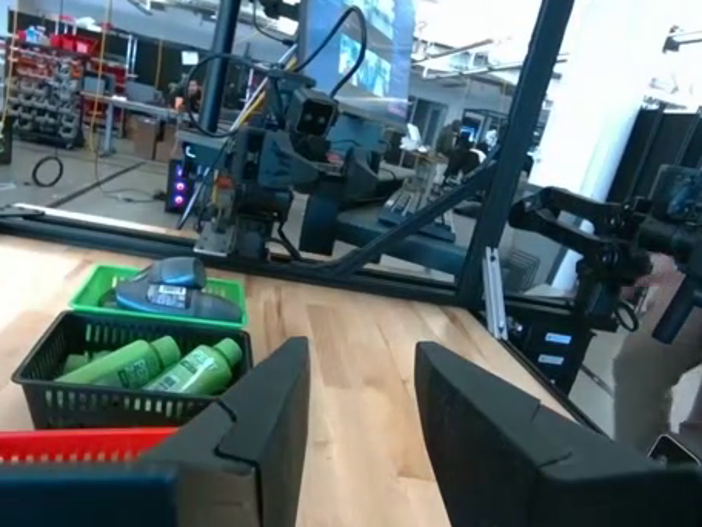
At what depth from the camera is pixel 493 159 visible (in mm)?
702

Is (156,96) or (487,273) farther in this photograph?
(156,96)

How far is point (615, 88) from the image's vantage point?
337.6 cm

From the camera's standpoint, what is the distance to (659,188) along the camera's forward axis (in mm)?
735

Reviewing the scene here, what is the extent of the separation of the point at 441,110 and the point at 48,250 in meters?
3.780

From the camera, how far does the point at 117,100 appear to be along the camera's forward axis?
3.411 meters

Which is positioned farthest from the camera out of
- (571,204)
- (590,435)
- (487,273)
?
(571,204)

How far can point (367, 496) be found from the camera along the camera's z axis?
1.032 feet

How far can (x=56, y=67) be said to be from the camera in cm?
325.3

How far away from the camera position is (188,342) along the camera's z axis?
37.6cm

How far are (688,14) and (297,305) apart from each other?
13.223 ft

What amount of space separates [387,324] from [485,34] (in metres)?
3.865

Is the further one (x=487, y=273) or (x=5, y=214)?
(x=487, y=273)

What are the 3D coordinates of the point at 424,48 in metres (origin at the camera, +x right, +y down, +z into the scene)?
(0.555, -1.655, 3.907)

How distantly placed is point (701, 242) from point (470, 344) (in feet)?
1.122

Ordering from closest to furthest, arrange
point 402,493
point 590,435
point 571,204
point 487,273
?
point 590,435 < point 402,493 < point 487,273 < point 571,204

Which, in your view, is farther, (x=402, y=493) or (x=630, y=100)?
(x=630, y=100)

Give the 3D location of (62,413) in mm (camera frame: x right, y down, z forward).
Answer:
(-172, 89, 282)

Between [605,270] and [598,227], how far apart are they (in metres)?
0.073

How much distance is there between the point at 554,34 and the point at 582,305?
41.3cm

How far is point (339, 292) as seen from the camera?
2.155 feet

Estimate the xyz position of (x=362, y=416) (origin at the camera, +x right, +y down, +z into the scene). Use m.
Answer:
(0.008, 0.120, 0.389)

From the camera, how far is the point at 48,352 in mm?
316
